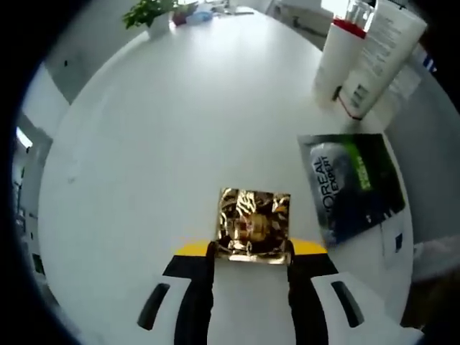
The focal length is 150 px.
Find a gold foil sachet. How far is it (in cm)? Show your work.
Position in the image: (253, 222)
Opposite edges: (217, 223), (288, 229)
Apparent size = sqrt((288 - 217)^2 + (229 - 223)^2) = 71 px
Actual size: about 6.1 cm
Depth = focal length * actual size / apparent size = 150 * 6.1 / 71 = 12.9 cm
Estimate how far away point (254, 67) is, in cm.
21.3
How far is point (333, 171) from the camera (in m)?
0.14
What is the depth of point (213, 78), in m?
0.20
